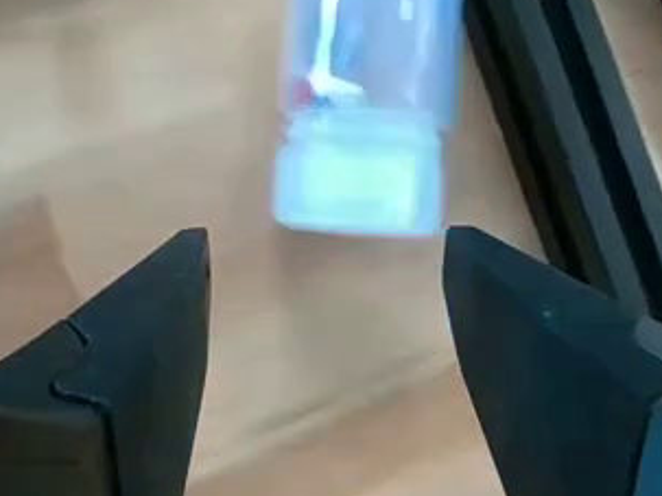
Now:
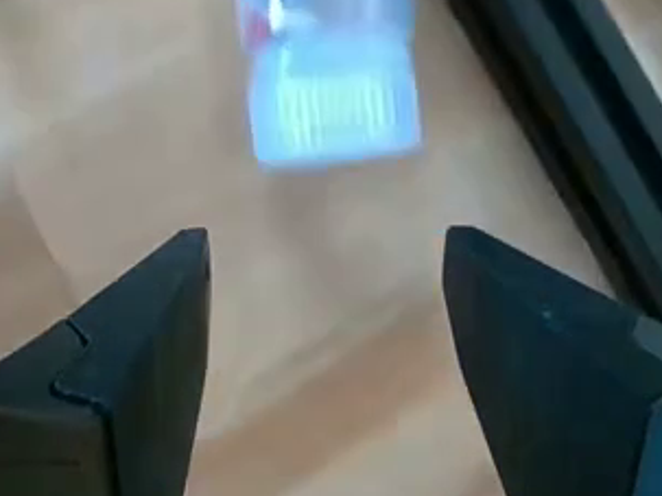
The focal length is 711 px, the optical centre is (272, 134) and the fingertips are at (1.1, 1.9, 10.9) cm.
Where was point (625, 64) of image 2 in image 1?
[647, 184]
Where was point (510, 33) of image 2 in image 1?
[546, 138]
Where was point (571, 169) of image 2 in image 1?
[575, 262]
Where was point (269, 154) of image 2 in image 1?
[288, 215]
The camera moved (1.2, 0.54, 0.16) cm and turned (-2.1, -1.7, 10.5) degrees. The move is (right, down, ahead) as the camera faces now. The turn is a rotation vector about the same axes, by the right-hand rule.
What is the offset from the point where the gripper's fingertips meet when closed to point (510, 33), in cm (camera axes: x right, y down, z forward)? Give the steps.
Match in image 1: (546, 138)
Lens distortion: small
Corrected for the turn = (546, 138) rotated by (2.1, 1.7, -10.5) degrees = (565, 59)
Parallax in x = 565 - 510 = 55 px
Pixels from centre = 565 - 272 = 293 px
Depth = (focal length * move right - pixels from centre * move ahead) / parallax = (711 * 1.2 - 293 * 0.16) / 55 = (853.2 - 46.88) / 55 = 806.32 / 55 = 14.7 cm
Right of the camera = (x - centre x) * depth / focal length = (510 - 272) * 14.7 / 711 = 4.9 cm
Down from the camera = (y - centre y) * depth / focal length = (33 - 134) * 14.7 / 711 = -2.1 cm
From the fingertips = (right, down, depth) - fingertips = (4.9, -2.1, 14.7) - (1.1, 1.9, 10.9) = (3.8, -4.0, 3.8) cm
Between the fingers? no
